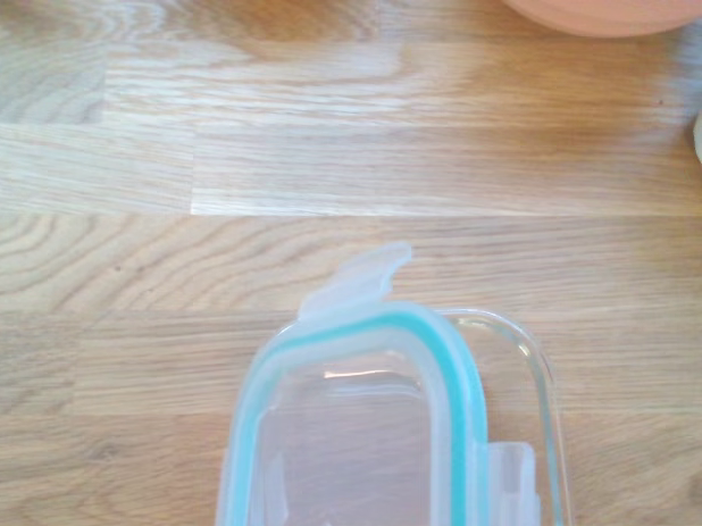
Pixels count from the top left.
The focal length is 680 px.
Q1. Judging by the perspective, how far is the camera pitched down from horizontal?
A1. 74°

